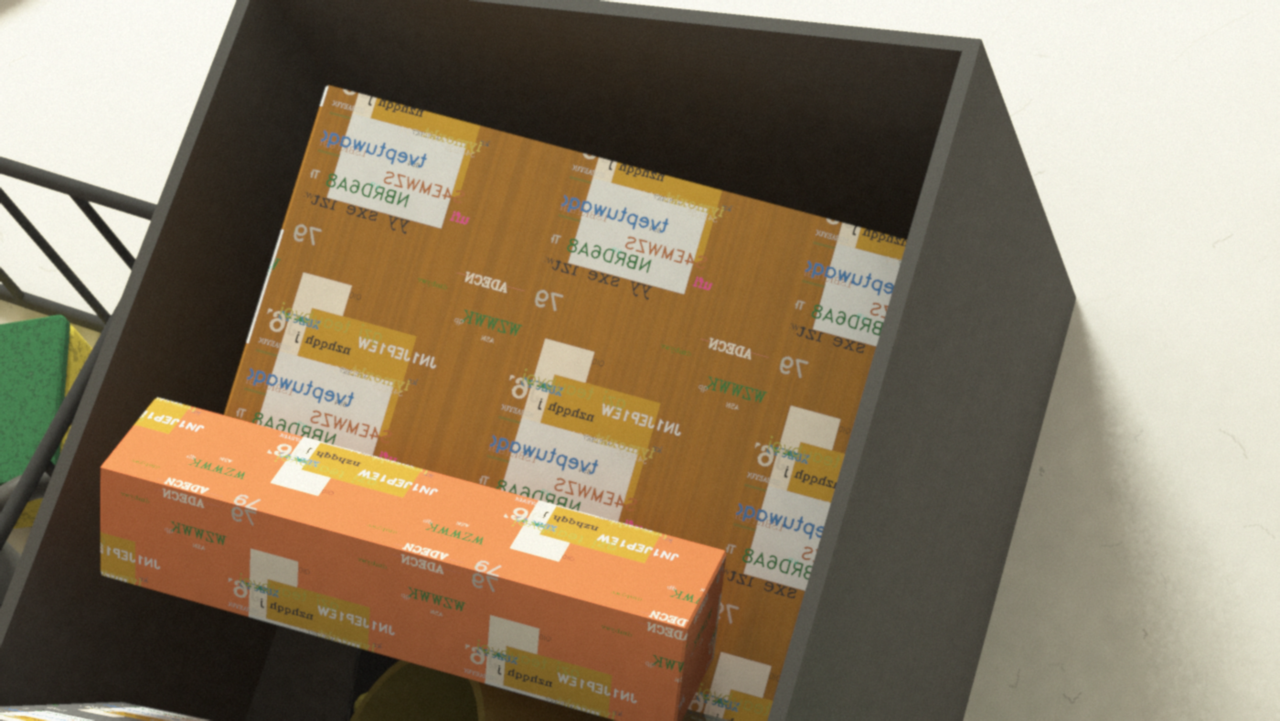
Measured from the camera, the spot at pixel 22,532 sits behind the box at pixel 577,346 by 8.5in.
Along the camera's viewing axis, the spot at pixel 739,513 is 43.2in out.
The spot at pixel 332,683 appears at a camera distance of 49.5in.
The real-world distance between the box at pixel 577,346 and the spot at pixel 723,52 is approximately 4.5in.
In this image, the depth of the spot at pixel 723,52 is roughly 45.3in.
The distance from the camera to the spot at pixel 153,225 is 45.7in.
